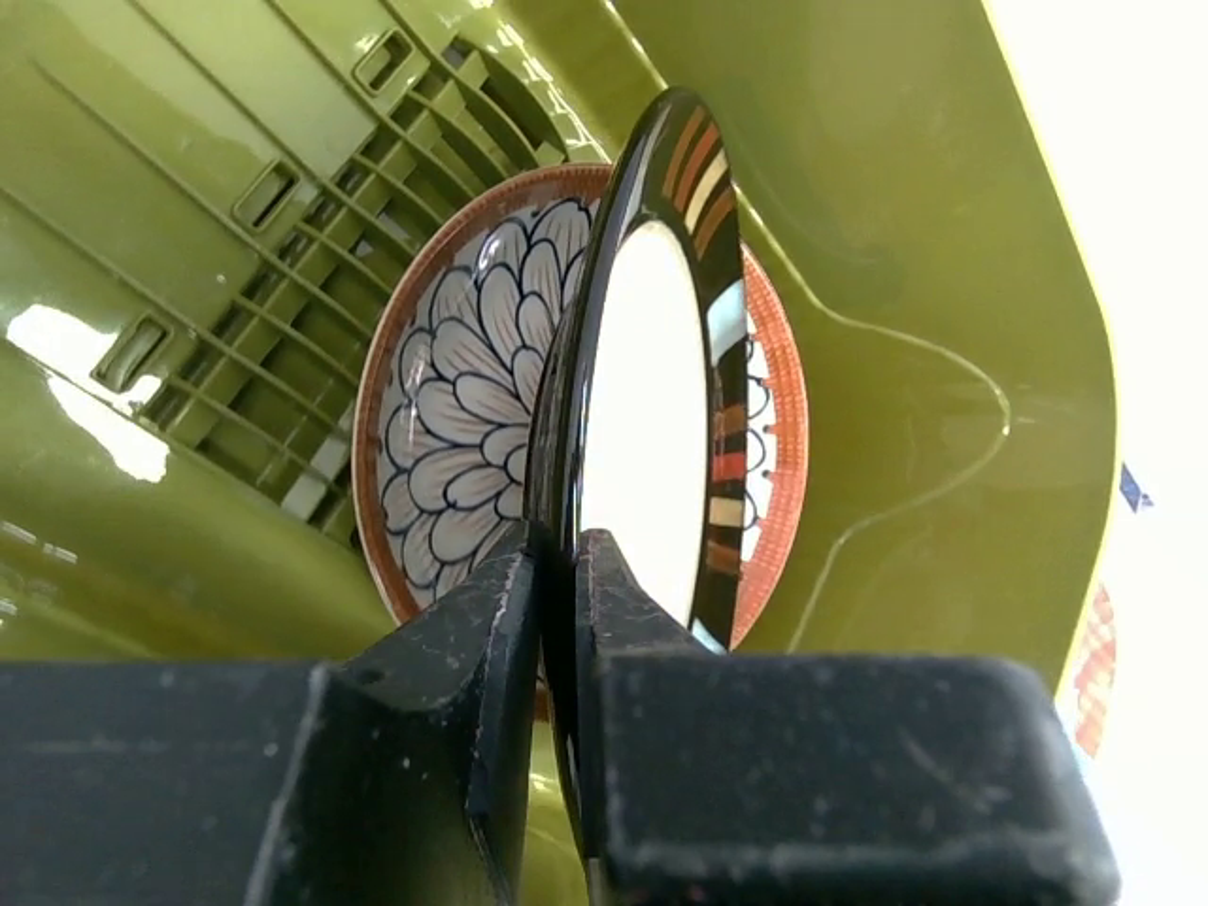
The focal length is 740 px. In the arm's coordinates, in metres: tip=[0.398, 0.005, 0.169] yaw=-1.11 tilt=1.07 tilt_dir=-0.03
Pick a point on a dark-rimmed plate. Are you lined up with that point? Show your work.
Dark-rimmed plate: at (652, 414)
Going straight down, the gripper lands at: (373, 515)
Gap right in the picture ≈ 0.062 m
Gap up in the picture ≈ 0.031 m
Picture right, in the arm's axes = (cos(yaw), sin(yaw)) = (cos(-1.11), sin(-1.11)) = (0.445, -0.896)
Picture up, in the arm's axes = (-sin(yaw), cos(yaw)) = (0.896, 0.445)
Move = gap right × picture right + gap up × picture up = 0.062 × (0.445, -0.896) + 0.031 × (0.896, 0.445) = (0.055, -0.042) m
Target = tip + move = (0.398, 0.005) + (0.055, -0.042) = (0.453, -0.037) m
Length of the move = √(0.055² + (-0.042)²) = 0.069 m
Lined up (within 0.02 m)? 0.069 ≥ 0.02, so no
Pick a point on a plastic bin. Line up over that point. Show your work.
Plastic bin: at (908, 282)
Going straight down, the gripper lands at: (373, 515)
Gap right in the picture ≈ 0.185 m
Gap up in the picture ≈ 0.085 m
Picture right, in the arm's axes = (cos(yaw), sin(yaw)) = (cos(-1.11), sin(-1.11)) = (0.445, -0.896)
Picture up, in the arm's axes = (-sin(yaw), cos(yaw)) = (0.896, 0.445)
Move = gap right × picture right + gap up × picture up = 0.185 × (0.445, -0.896) + 0.085 × (0.896, 0.445) = (0.158, -0.128) m
Target = tip + move = (0.398, 0.005) + (0.158, -0.128) = (0.556, -0.123) m
Length of the move = √(0.158² + (-0.128)²) = 0.203 m
Lined up before the move (within 0.02 m)? 0.203 ≥ 0.02, so no
